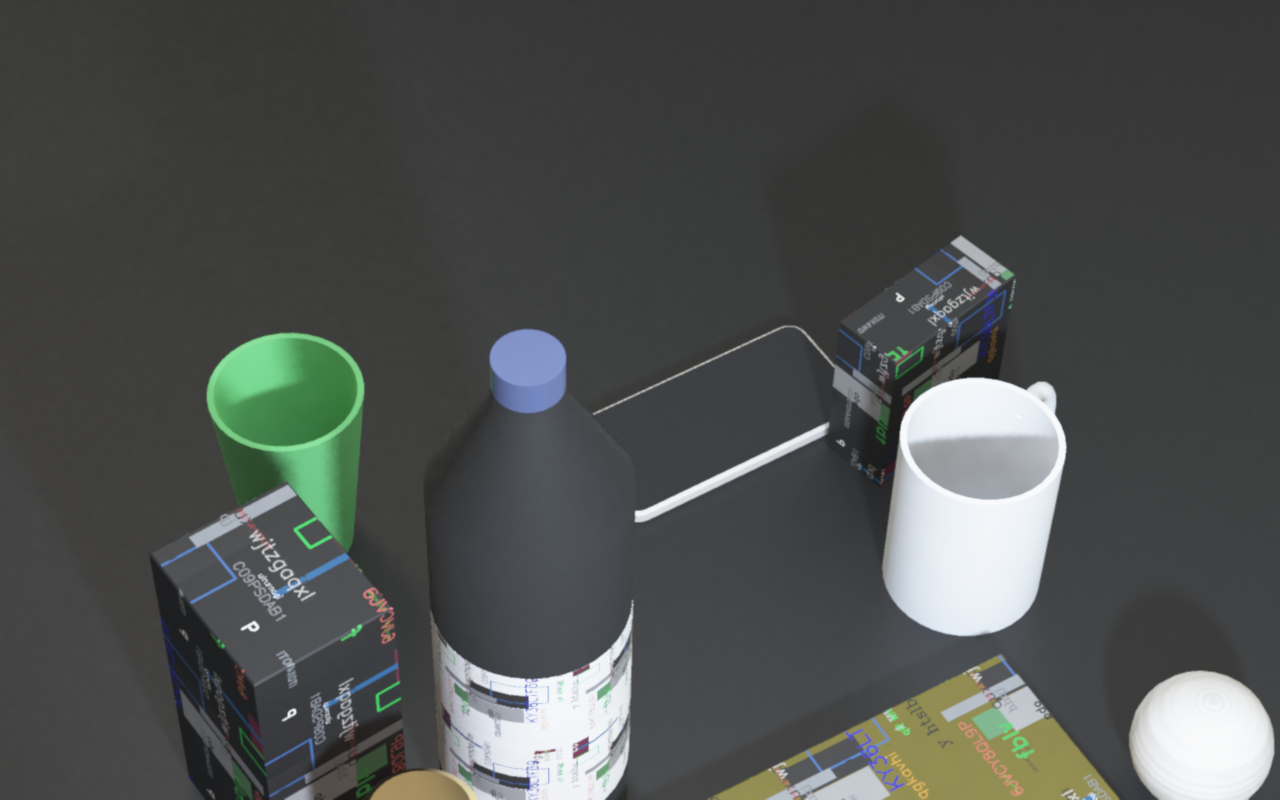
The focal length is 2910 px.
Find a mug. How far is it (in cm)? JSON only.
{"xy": [965, 540], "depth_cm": 138.8}
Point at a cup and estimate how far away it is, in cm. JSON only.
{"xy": [292, 411], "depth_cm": 144.9}
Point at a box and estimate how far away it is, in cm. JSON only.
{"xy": [278, 657], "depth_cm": 121.3}
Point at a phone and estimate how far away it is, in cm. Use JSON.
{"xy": [723, 418], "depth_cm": 152.3}
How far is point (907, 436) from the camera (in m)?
1.408
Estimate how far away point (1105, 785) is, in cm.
136.4
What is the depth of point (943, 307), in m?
1.455
